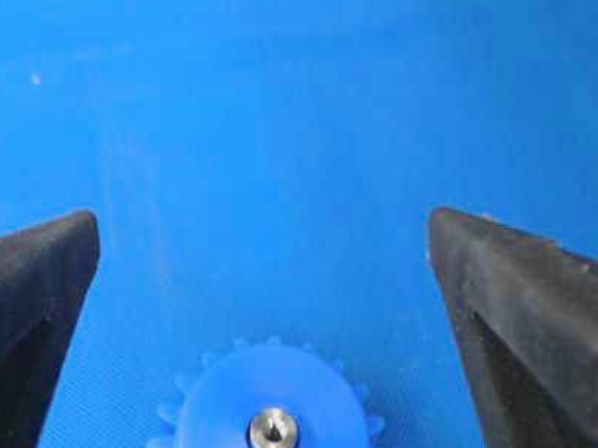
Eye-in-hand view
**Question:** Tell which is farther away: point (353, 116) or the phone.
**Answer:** not in the image

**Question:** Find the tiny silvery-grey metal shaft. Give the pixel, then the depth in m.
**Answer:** (274, 430), 0.240 meters

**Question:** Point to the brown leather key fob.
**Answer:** not in the image

